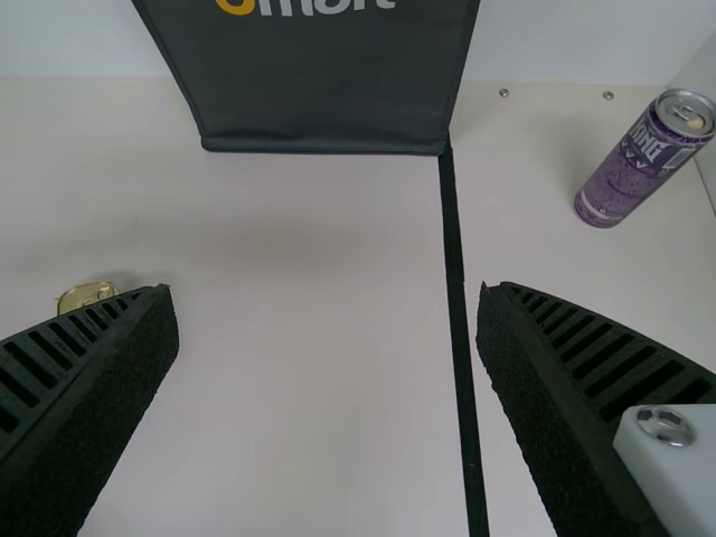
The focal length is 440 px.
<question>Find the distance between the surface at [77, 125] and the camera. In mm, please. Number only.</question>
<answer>556</answer>
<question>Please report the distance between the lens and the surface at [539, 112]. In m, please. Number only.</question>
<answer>0.573</answer>
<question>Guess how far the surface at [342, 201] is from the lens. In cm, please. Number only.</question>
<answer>51.1</answer>
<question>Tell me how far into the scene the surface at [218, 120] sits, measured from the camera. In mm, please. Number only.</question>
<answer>502</answer>
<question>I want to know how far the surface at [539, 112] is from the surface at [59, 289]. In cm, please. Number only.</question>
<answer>61.0</answer>
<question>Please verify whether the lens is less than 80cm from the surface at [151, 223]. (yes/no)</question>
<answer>yes</answer>
